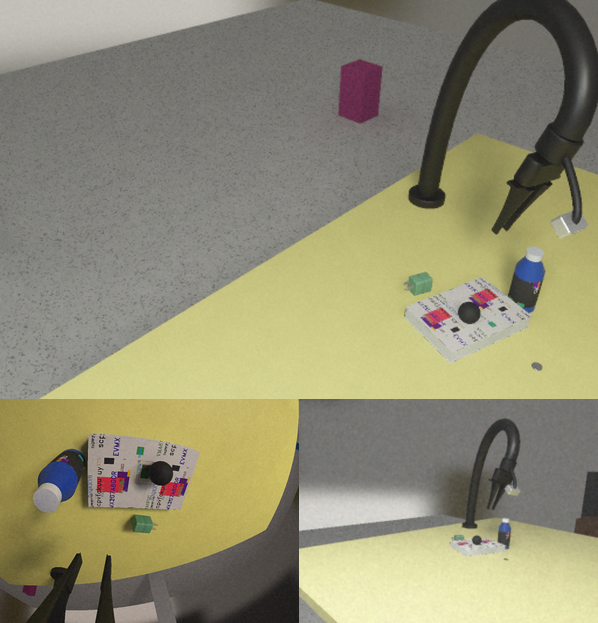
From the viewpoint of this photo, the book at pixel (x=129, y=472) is 9 in away.
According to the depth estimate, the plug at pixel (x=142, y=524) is 12 in from the camera.
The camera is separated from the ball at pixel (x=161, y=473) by 8 in.
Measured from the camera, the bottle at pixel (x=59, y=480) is 5 in away.
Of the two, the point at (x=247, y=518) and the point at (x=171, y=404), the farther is the point at (x=247, y=518).
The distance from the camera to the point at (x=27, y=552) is 12 in.
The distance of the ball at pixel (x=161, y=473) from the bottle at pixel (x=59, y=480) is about 5 in.
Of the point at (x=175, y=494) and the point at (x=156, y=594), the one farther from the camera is the point at (x=156, y=594).
